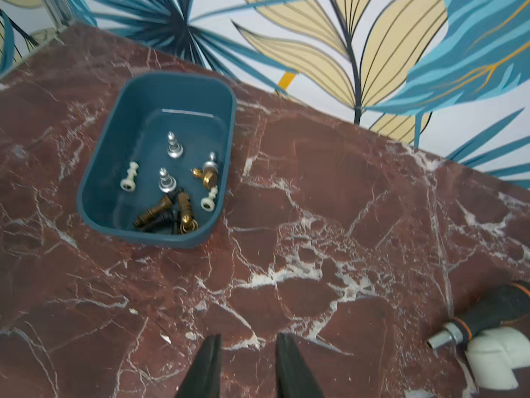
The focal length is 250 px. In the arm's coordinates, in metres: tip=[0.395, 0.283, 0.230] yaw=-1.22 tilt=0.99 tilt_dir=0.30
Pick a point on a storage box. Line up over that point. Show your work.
Storage box: at (167, 238)
Spot straight below the gripper: (232, 356)
Gap right in the image ≈ -0.075 m
Gap up in the image ≈ 0.100 m
Image right, in the arm's axes = (cos(yaw), sin(yaw)) = (cos(-1.22), sin(-1.22)) = (0.344, -0.939)
Image up, in the arm's axes = (-sin(yaw), cos(yaw)) = (0.939, 0.344)
Move = gap right × image right + gap up × image up = -0.075 × (0.344, -0.939) + 0.100 × (0.939, 0.344) = (0.068, 0.105) m
New position = tip + move = (0.395, 0.283) + (0.068, 0.105) = (0.463, 0.388) m
Length of the move = √(0.068² + 0.105²) = 0.125 m
Lined up already (within 0.02 m)? 0.125 ≥ 0.02, so no
